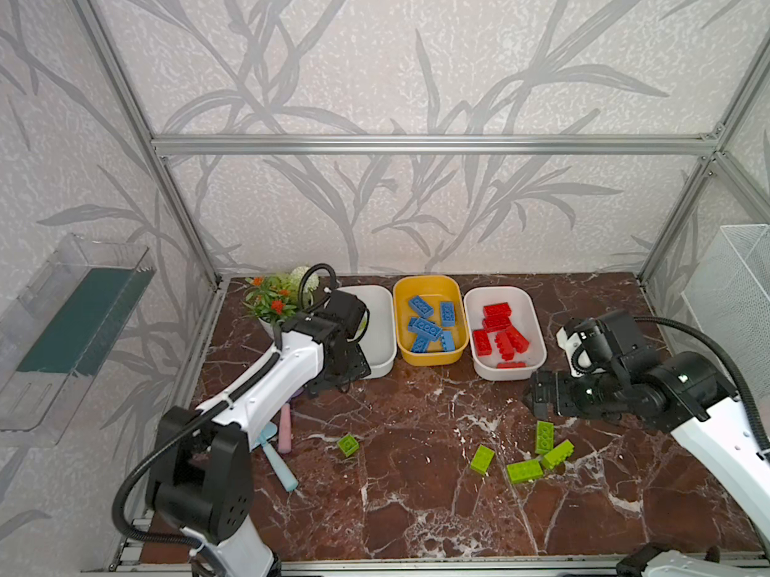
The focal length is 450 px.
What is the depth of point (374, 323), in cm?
112.3
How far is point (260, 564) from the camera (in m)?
0.631
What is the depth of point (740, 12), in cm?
79.6
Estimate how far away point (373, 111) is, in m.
0.930
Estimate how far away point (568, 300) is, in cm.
118.7
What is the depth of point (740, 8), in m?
0.789
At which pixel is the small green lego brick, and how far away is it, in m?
(483, 457), 0.899 m
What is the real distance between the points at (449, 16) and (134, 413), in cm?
97.6
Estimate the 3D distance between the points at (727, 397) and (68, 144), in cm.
101.3
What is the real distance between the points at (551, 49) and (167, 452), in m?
0.897
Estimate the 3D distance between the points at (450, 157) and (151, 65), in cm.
60.7
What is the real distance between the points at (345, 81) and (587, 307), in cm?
78.5
